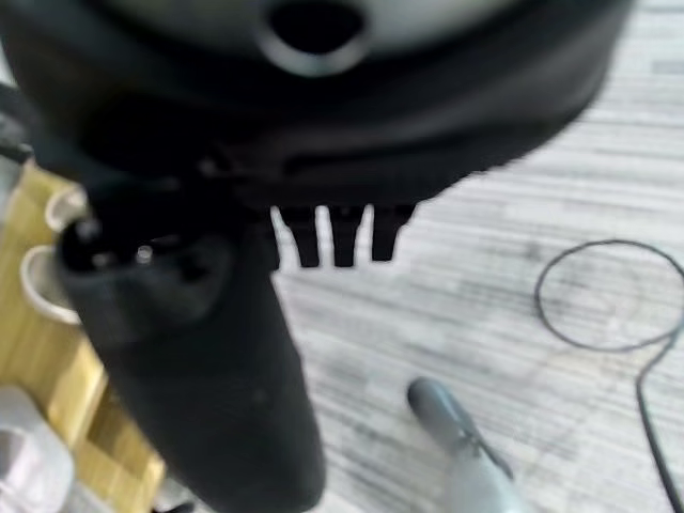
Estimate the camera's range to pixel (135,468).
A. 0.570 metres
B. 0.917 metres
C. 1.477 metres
A
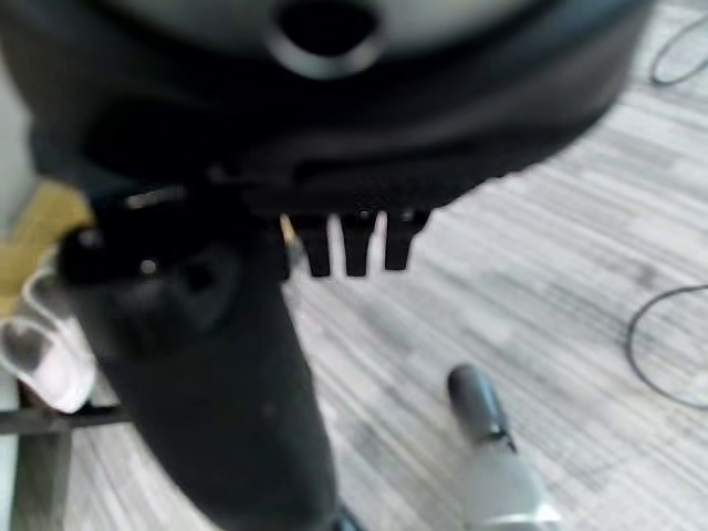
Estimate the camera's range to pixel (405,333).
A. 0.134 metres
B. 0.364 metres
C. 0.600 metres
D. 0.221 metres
C
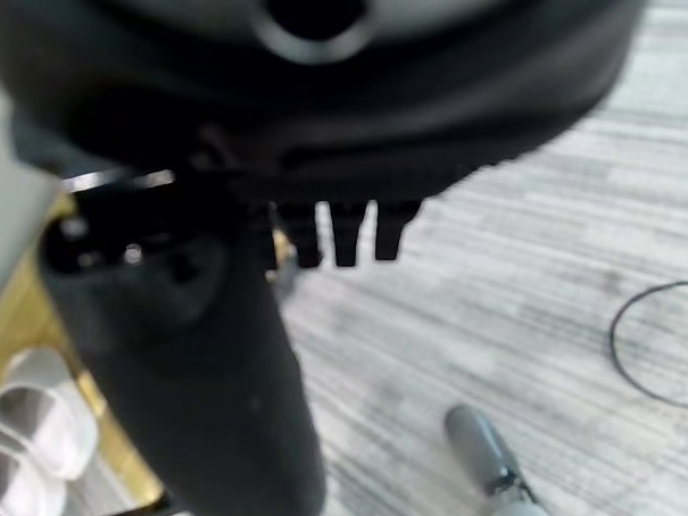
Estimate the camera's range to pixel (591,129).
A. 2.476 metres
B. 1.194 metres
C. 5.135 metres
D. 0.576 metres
D
